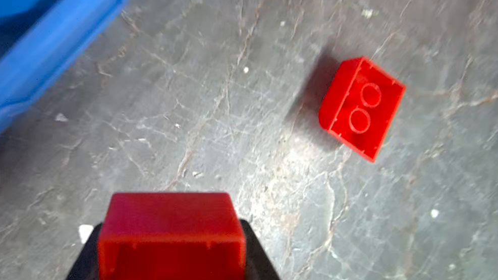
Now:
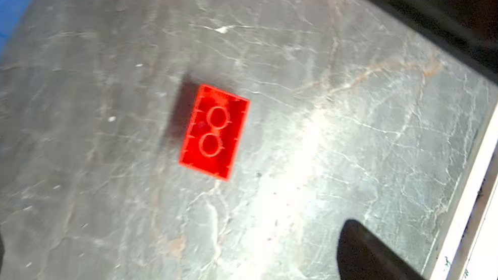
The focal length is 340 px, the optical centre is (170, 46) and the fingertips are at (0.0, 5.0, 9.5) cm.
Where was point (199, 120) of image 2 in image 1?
[352, 91]
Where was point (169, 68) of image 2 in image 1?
[312, 35]
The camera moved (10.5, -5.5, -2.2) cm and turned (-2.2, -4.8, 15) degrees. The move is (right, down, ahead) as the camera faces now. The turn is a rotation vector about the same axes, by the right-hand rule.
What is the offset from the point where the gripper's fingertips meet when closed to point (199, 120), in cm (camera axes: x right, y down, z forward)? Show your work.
Match in image 1: (352, 91)
Lens distortion: small
Corrected for the turn = (352, 91) rotated by (2.2, 4.8, -15) degrees = (394, 25)
Parallax in x = 394 - 199 = 195 px
Pixels from centre = 394 - 170 = 224 px
Depth = (focal length * move right - pixels from centre * move ahead) / parallax = (340 * 10.5 - 224 * (-2.2)) / 195 = (3570 - (-492.8)) / 195 = 4062.8 / 195 = 20.8 cm
Right of the camera ~ 1.8 cm
Down from the camera ~ 4.2 cm
From the fingertips = (right, down, depth) - fingertips = (1.8, 4.2, 20.8) - (0.0, 5.0, 9.5) = (1.8, -0.8, 11.3) cm
If I closed now, would that point be between the fingertips? no
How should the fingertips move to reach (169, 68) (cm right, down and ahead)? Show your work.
Match in image 1: (312, 35)
Lens distortion: small
Corrected for the turn = (312, 35) rotated by (2.2, 4.8, -15) degrees = (337, -20)
Parallax in x = 337 - 169 = 168 px
Pixels from centre = 337 - 170 = 167 px
Depth = (focal length * move right - pixels from centre * move ahead) / parallax = (340 * 10.5 - 167 * (-2.2)) / 168 = (3570 - (-367.4)) / 168 = 3937.4 / 168 = 23.4 cm
Right of the camera = (x - centre x) * depth / focal length = (169 - 170) * 23.4 / 340 = -0.1 cm
Down from the camera = (y - centre y) * depth / focal length = (68 - 46) * 23.4 / 340 = 1.5 cm
From the fingertips = (right, down, depth) - fingertips = (-0.1, 1.5, 23.4) - (0.0, 5.0, 9.5) = (-0.1, -3.5, 13.9) cm
If I closed now, would that point be between the fingertips? no
